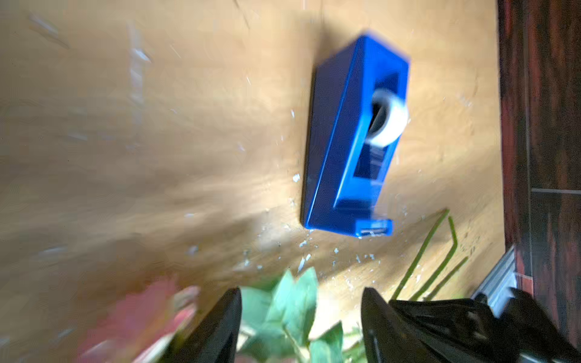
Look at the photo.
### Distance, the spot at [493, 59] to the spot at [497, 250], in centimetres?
42.1

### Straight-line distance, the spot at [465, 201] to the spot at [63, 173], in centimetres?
55.0

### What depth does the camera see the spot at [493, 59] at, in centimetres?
45.0

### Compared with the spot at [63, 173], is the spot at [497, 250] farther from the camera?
yes

